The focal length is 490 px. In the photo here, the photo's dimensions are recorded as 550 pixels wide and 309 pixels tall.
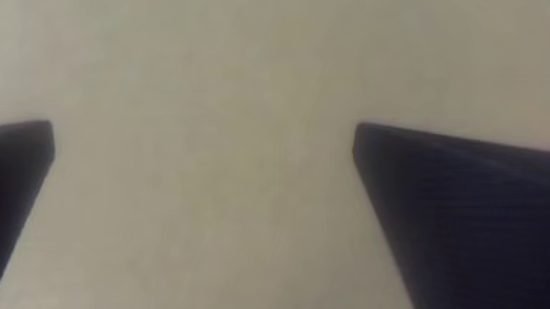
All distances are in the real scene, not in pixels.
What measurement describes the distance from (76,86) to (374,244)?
0.599 ft

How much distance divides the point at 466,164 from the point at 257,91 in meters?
0.20

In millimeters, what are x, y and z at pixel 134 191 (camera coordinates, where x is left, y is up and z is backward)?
(70, -21, -243)

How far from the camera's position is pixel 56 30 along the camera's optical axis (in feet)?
0.81

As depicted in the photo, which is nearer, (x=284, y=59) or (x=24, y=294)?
(x=24, y=294)

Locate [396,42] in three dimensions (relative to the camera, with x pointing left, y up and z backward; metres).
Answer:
(-0.077, 0.067, -0.296)

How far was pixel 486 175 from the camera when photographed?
7.0 centimetres

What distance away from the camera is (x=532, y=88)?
0.31 meters

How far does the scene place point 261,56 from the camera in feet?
0.90

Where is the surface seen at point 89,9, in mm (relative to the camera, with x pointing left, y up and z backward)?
(106, 80, -255)

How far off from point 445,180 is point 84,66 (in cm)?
21.9

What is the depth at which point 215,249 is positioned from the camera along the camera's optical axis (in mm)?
247

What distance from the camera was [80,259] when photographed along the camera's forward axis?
230mm

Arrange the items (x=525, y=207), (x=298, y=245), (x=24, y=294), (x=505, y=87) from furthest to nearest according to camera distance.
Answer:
(x=505, y=87) > (x=298, y=245) > (x=24, y=294) > (x=525, y=207)

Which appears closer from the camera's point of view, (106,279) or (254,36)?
(106,279)

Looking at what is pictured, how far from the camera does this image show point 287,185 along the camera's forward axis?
0.26 metres

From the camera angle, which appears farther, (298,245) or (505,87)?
(505,87)

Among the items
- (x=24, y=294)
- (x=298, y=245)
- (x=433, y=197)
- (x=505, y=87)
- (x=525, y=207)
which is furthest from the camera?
(x=505, y=87)

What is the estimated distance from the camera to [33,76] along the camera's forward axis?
0.24 m

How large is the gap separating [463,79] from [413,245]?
239 millimetres

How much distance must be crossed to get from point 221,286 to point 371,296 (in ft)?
0.27

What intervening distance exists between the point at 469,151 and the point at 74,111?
0.22 m

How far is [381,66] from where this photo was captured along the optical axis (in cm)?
28.9
